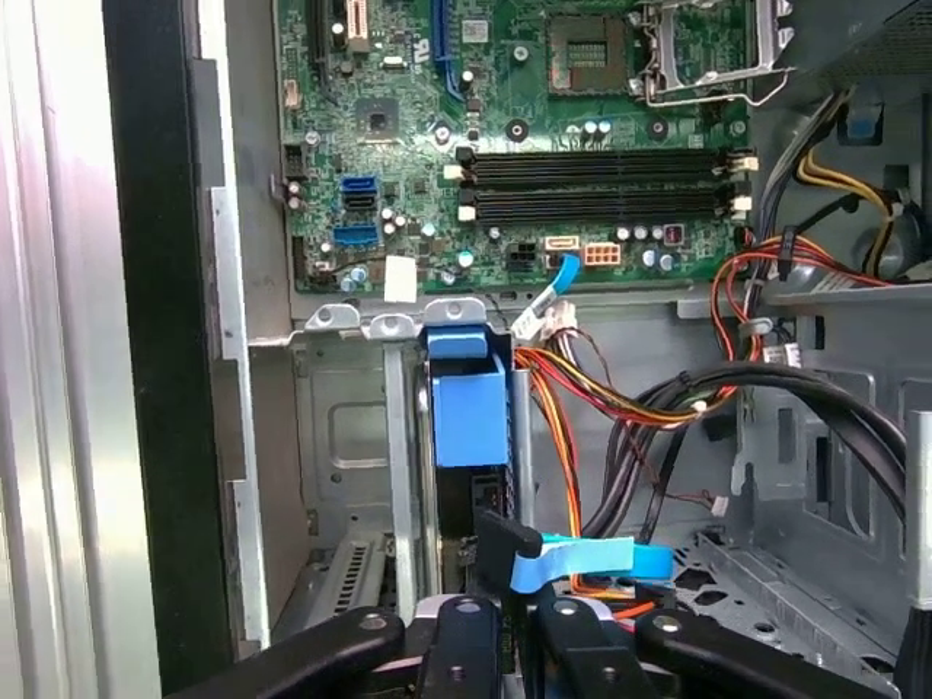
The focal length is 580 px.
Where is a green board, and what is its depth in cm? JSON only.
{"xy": [367, 120], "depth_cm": 29.9}
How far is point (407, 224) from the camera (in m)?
0.303
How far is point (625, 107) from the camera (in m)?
0.306
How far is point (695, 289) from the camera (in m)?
0.322
